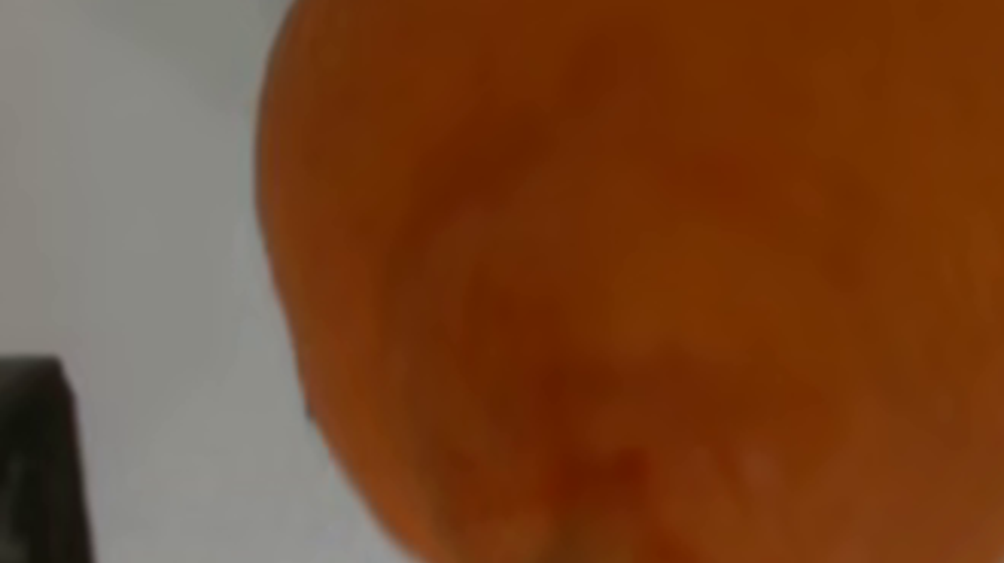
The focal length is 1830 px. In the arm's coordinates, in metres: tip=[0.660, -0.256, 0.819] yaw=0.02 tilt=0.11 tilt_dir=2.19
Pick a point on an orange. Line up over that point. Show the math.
Orange: pixel (713, 159)
Spot straight below the gripper: (786, 415)
Offset right in the image ≈ -0.006 m
Offset up in the image ≈ 0.015 m
Image right, in the arm's axes = (cos(yaw), sin(yaw)) = (cos(0.02), sin(0.02)) = (1.000, 0.020)
Image up, in the arm's axes = (-sin(yaw), cos(yaw)) = (-0.020, 1.000)
Move = offset right · image right + offset up · image up = -0.006 · (1.000, 0.020) + 0.015 · (-0.020, 1.000) = (-0.006, 0.015) m
Target = tip + move = (0.660, -0.256) + (-0.006, 0.015) = (0.654, -0.241) m
Distance to move = √((-0.006)² + 0.015²) = 0.016 m
Lined up before the move (within 0.02 m)? 0.016 < 0.02, so yes
